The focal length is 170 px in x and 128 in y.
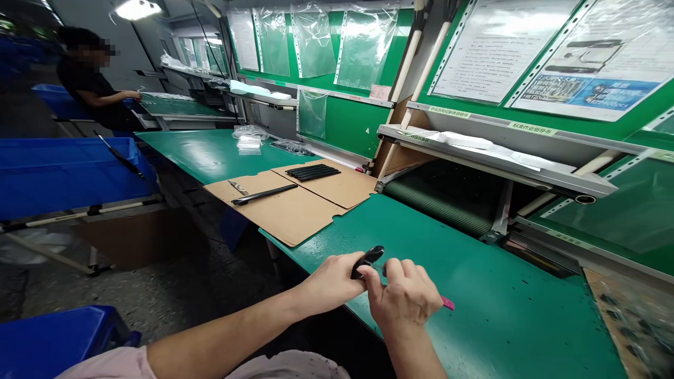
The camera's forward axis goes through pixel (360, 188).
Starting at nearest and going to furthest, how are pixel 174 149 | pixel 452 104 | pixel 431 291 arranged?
pixel 431 291, pixel 452 104, pixel 174 149

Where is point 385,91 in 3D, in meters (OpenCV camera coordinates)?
(0.101, -0.525, 0.680)

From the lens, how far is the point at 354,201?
2.208ft

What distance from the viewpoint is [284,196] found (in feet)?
2.08

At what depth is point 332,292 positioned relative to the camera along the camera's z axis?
20.6cm

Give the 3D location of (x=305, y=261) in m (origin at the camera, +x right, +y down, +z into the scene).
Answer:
(-0.137, 0.244, 0.423)

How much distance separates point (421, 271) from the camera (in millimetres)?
250

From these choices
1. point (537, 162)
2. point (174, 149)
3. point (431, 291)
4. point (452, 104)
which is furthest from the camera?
point (174, 149)

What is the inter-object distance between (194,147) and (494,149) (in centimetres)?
147.6

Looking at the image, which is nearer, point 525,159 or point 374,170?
point 525,159

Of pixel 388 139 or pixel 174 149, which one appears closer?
pixel 388 139

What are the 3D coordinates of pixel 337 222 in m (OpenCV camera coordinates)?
(-0.077, 0.148, 0.557)

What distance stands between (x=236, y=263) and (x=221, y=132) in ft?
4.37

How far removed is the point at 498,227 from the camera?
565 millimetres

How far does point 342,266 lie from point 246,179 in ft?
4.36

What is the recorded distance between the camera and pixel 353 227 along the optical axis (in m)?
0.55

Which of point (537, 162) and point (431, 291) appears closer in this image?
point (431, 291)

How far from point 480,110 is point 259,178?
1397 millimetres

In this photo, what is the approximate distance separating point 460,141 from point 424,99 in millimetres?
272

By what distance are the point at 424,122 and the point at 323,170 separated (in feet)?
1.80

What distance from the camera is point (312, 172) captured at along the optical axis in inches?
32.72

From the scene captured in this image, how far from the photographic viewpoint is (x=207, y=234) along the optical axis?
4.569 feet

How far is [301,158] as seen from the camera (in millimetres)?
1028
